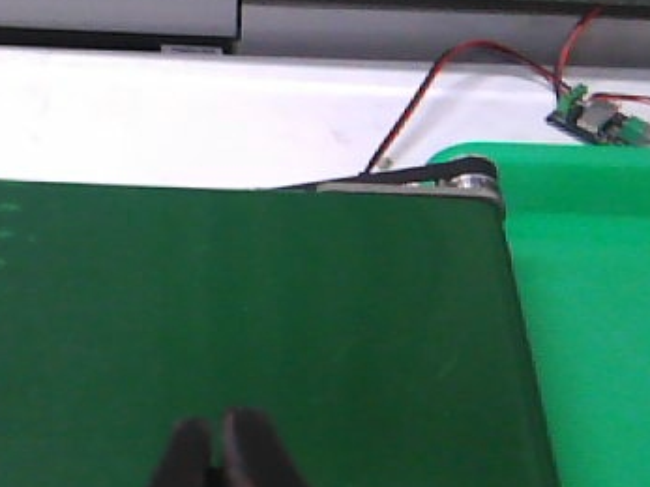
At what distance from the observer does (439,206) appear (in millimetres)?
393

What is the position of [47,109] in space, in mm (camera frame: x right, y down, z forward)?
(-157, -76, 510)

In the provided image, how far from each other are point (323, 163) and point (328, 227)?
129 millimetres

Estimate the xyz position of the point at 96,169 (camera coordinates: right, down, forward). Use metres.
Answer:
(-0.122, -0.040, 0.483)

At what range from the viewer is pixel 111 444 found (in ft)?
1.002

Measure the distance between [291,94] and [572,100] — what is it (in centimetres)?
15.7

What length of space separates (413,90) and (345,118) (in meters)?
0.050

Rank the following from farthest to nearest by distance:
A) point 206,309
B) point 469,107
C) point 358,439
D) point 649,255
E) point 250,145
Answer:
point 469,107, point 250,145, point 649,255, point 206,309, point 358,439

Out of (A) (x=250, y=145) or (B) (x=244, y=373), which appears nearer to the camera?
(B) (x=244, y=373)

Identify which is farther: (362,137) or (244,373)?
(362,137)

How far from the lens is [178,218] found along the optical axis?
0.376 m

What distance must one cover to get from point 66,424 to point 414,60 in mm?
351

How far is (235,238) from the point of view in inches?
14.64

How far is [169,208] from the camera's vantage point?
37.9 cm

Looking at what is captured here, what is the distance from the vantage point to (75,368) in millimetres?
323

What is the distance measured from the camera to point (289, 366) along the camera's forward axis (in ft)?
1.096

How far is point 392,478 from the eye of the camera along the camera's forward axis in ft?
1.012

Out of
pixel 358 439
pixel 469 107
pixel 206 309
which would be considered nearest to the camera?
pixel 358 439

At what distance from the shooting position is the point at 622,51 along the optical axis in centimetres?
57.9

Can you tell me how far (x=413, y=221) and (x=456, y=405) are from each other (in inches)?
3.43

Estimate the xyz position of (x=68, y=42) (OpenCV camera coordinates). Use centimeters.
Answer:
(-15.9, -12.5, 55.8)

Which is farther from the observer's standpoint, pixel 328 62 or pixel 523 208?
pixel 328 62

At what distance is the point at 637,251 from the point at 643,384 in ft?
0.266
